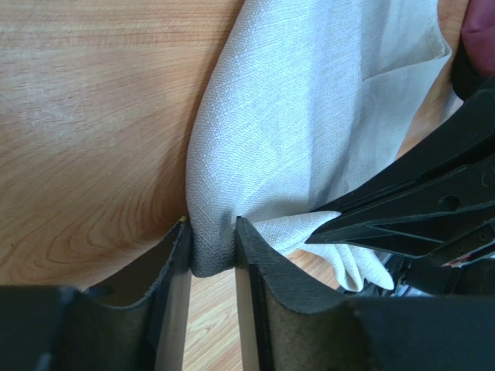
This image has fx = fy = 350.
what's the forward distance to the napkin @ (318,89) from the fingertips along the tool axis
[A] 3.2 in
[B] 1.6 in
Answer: A
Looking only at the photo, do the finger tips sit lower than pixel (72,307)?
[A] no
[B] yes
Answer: A
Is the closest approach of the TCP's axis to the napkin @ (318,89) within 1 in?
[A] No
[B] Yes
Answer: A
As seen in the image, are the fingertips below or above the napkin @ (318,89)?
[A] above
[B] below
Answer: B
